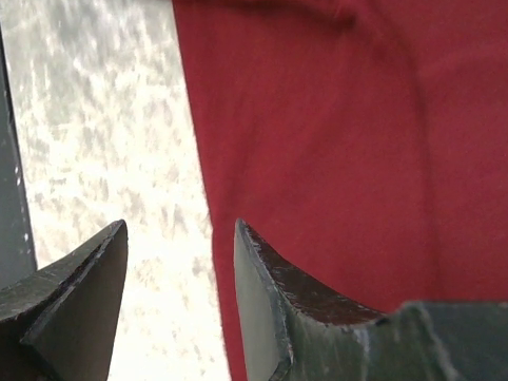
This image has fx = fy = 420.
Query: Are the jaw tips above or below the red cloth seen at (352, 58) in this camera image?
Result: below
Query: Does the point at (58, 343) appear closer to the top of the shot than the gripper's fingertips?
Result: no
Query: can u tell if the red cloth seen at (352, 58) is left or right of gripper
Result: right
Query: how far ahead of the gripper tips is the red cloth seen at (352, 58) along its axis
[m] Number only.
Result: 0.108
